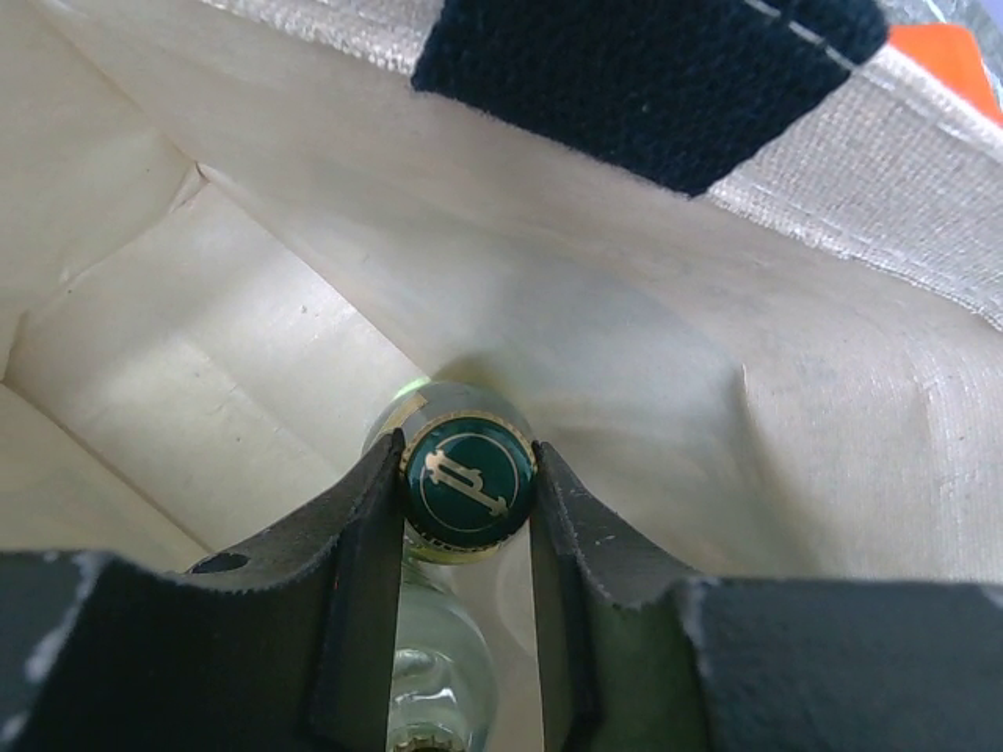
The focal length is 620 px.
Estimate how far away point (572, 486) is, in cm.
11.8
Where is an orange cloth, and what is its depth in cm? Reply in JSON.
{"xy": [945, 47], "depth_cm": 36.7}
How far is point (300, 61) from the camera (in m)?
0.081
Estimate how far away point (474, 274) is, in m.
0.199
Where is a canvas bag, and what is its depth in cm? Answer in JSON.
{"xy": [259, 234], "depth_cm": 28.1}
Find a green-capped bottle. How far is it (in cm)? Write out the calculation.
Position in the image: (467, 462)
Opposite edges: (404, 489), (529, 436)
Span in the image = sqrt((529 - 404)^2 + (489 - 436)^2) = 136 px
Actual span ≈ 2.8 cm
Distance = focal length * actual span / span in the image = 620 * 2.8 / 136 = 12.8 cm
